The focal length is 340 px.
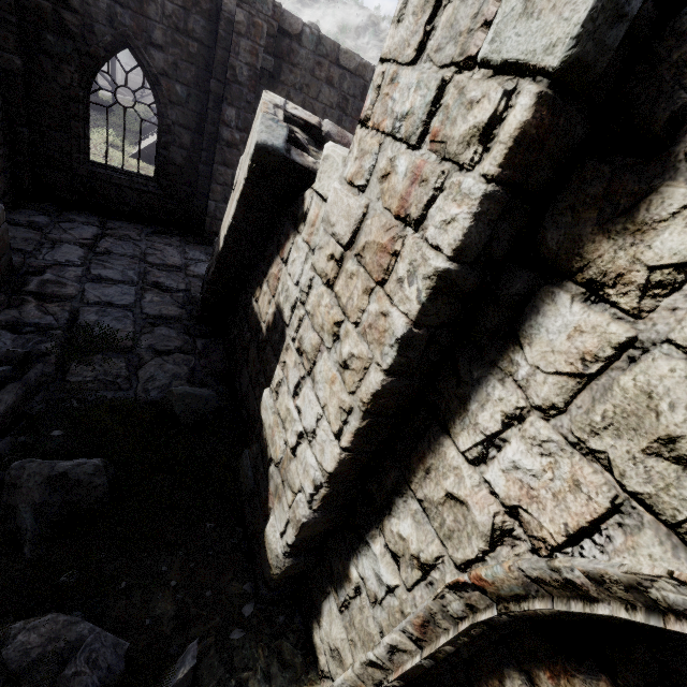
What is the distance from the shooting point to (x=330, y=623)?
110 inches

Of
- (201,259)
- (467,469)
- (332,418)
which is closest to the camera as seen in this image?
(467,469)

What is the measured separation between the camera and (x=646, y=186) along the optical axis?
119 cm

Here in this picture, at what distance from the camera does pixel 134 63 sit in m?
77.0

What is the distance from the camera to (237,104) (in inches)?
344

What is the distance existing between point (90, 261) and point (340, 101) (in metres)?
8.01

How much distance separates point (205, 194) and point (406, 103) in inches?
385

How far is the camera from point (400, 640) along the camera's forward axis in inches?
81.6

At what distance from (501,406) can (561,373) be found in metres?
0.31

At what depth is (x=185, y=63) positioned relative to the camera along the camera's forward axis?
834 cm

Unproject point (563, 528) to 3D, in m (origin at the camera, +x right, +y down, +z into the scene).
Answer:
(0.86, 0.73, 1.35)

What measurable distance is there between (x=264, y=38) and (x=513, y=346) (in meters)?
10.3

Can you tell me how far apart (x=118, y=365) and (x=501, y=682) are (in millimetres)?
5915

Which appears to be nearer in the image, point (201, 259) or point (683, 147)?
point (683, 147)

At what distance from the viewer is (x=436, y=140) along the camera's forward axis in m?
1.59

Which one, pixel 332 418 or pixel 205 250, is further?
pixel 205 250

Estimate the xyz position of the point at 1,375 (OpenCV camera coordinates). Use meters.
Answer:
(-4.24, 0.39, 4.26)

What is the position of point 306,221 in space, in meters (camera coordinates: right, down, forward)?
(-0.39, -1.30, 3.66)

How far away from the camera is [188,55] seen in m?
8.27

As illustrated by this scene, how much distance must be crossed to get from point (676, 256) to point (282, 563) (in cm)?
312

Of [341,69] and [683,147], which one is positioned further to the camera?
[341,69]

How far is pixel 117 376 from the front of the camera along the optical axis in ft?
17.4

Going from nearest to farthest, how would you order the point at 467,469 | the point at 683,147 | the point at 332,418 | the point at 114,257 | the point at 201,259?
the point at 683,147 → the point at 467,469 → the point at 332,418 → the point at 114,257 → the point at 201,259
